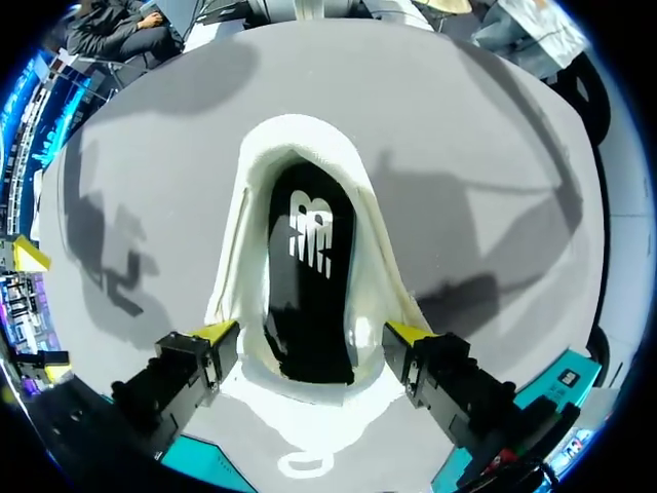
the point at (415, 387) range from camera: 2.6 inches.
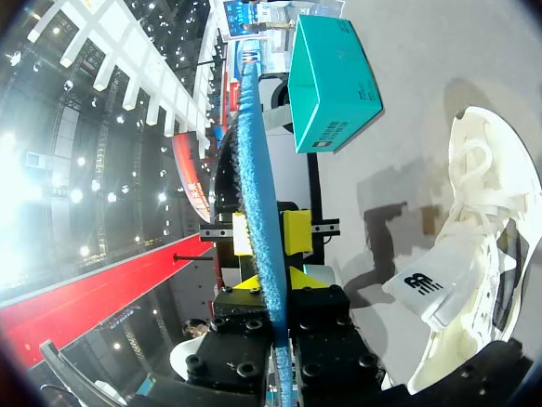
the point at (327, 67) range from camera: 12.3 inches.
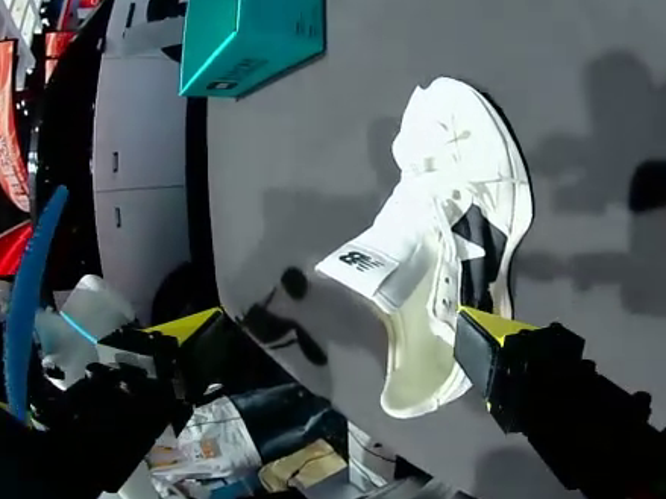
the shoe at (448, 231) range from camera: 8.0 inches.
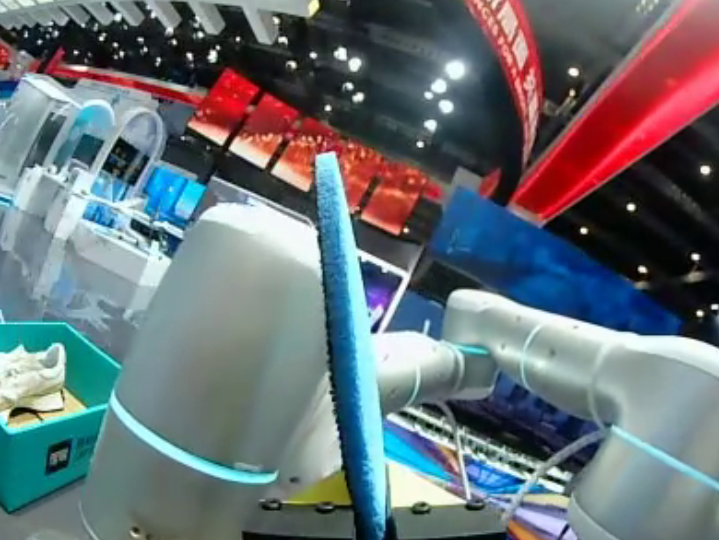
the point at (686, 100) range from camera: 81.7 inches.
